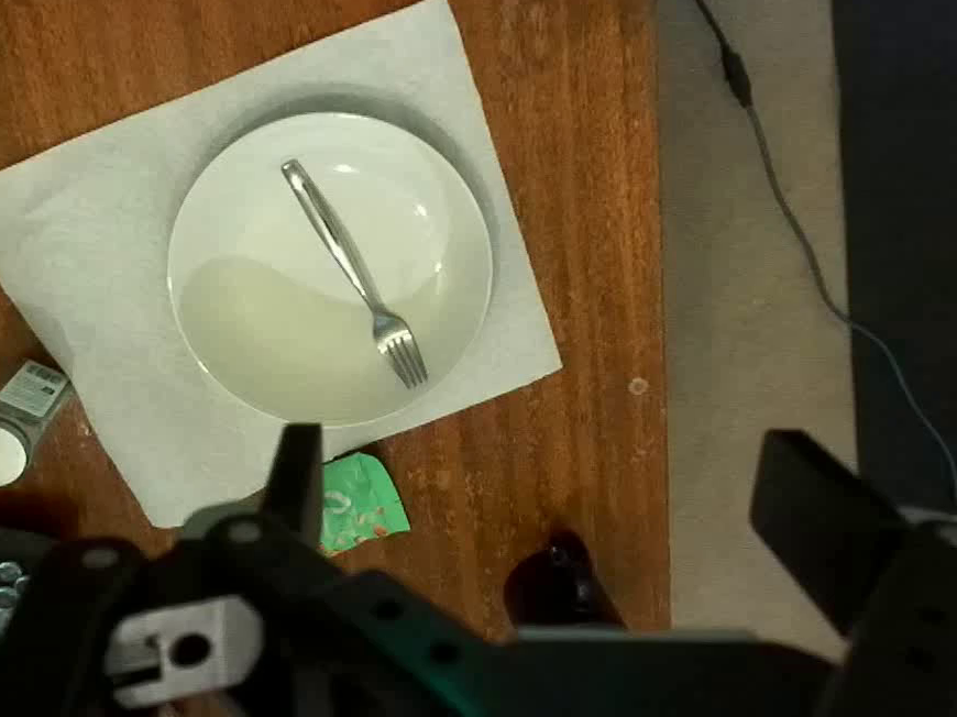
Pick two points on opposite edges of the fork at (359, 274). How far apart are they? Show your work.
Actual span: about 18.0 cm
Opposite edges: (297, 160), (419, 384)
Apparent span = sqrt((419 - 297)^2 + (384 - 160)^2) = 255 px
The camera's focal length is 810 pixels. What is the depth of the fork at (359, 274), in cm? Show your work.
Depth = focal length * actual span / apparent span = 810 * 18.0 / 255 = 57.2 cm
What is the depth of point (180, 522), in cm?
62.6
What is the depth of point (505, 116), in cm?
54.5
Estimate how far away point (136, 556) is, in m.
0.109
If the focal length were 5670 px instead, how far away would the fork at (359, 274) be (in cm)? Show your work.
Depth = focal length * actual span / apparent span = 5670 * 18.0 / 255 = 400.2 cm
